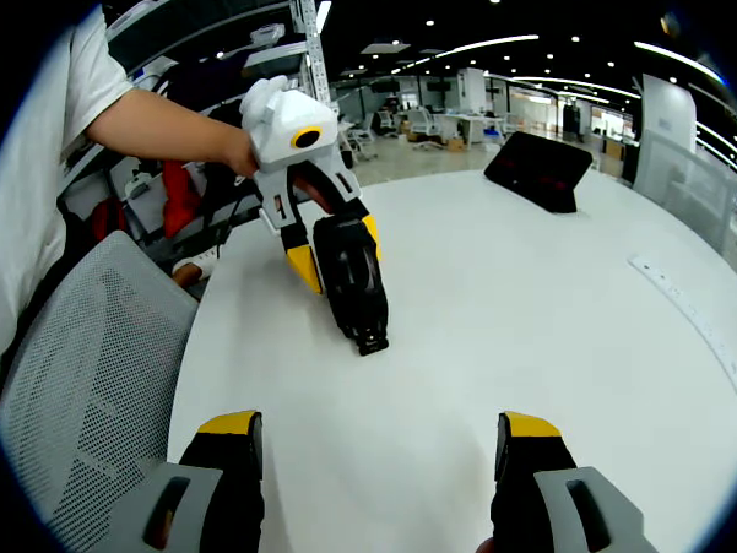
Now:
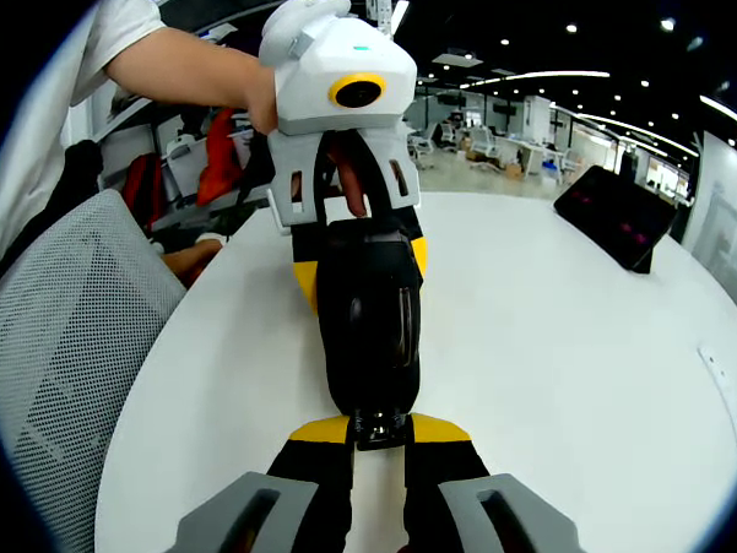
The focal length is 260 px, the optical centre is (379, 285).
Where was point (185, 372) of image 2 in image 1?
[221, 351]
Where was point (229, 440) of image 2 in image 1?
[271, 379]
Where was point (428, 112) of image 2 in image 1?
[363, 102]
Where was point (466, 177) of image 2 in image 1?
[410, 159]
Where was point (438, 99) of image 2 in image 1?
[371, 89]
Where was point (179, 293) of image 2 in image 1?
[192, 304]
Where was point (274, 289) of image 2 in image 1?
[271, 280]
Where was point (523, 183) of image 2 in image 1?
[466, 154]
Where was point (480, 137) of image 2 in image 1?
[418, 118]
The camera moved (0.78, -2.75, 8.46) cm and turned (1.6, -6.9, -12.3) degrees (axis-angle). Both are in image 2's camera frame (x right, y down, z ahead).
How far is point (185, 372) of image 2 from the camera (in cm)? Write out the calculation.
Same point in image 1: (221, 351)
Lens distortion: too large to triangulate
Depth by eye ≈ 15.3 cm
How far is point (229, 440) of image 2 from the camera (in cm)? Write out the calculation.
Same point in image 1: (271, 379)
Lens distortion: too large to triangulate
Depth by eye ≈ 11.5 cm
